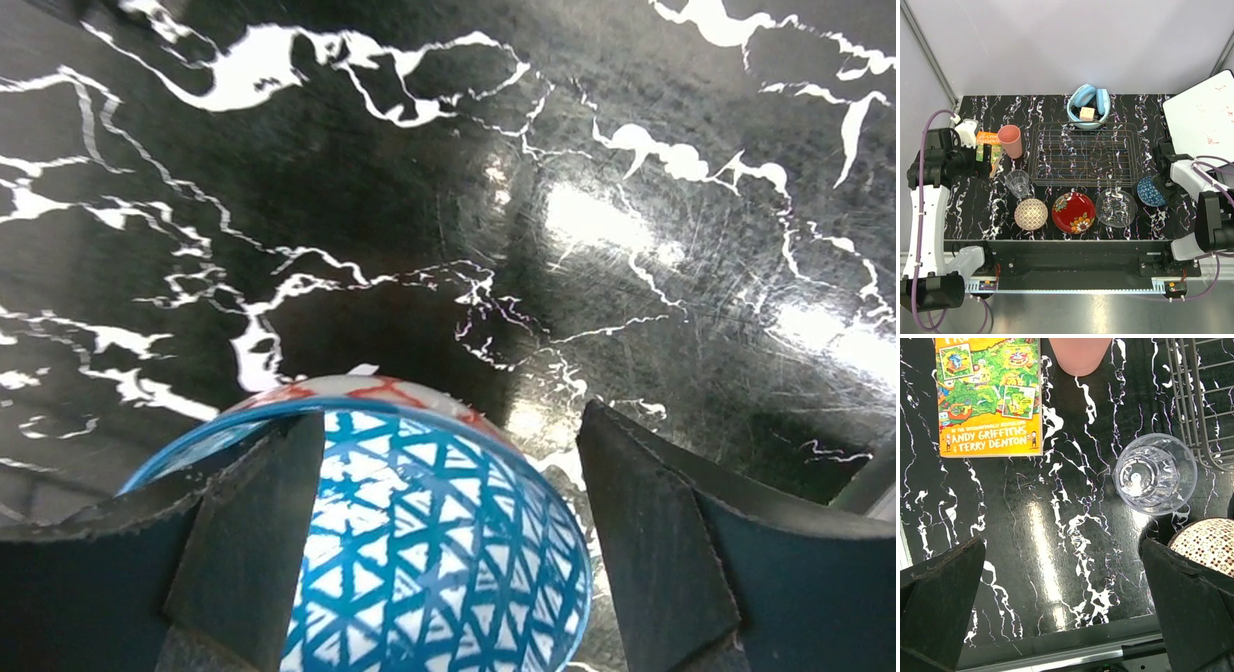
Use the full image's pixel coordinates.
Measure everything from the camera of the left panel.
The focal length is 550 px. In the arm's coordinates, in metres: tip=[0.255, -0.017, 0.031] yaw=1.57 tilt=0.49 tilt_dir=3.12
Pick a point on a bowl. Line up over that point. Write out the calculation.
Bowl: at (420, 560)
Where the gripper would land: (447, 402)
Gap right in the image: about -0.010 m
Gap up in the image: about -0.068 m
Image right, in the arm's axes = (cos(yaw), sin(yaw)) = (cos(1.57), sin(1.57)) = (0.001, 1.000)
Image up, in the arm's axes = (-sin(yaw), cos(yaw)) = (-1.000, 0.001)
Move = gap right * image right + gap up * image up = -0.010 * (0.001, 1.000) + (-0.068) * (-1.000, 0.001) = (0.068, -0.010) m
New position = tip + move = (0.255, -0.017) + (0.068, -0.010) = (0.323, -0.027) m
Length of the move = sqrt(0.068^2 + (-0.010)^2) = 0.069 m
Already lined up (within 0.02 m)? 0.069 >= 0.02, so no
